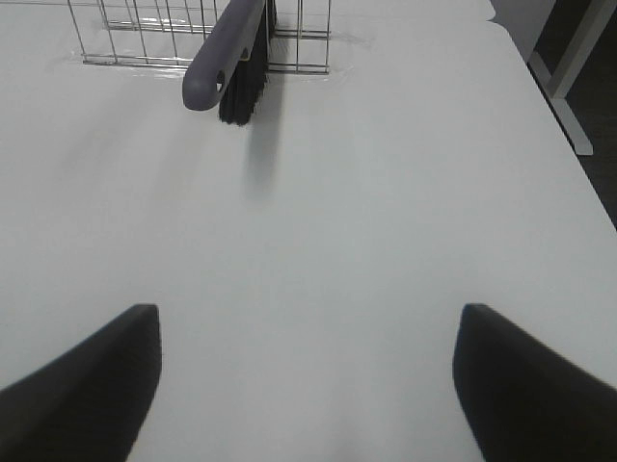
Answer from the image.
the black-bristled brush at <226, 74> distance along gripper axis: 28.9 centimeters
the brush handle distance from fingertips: 32.2 centimeters
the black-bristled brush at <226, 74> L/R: left
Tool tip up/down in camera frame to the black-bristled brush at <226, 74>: up
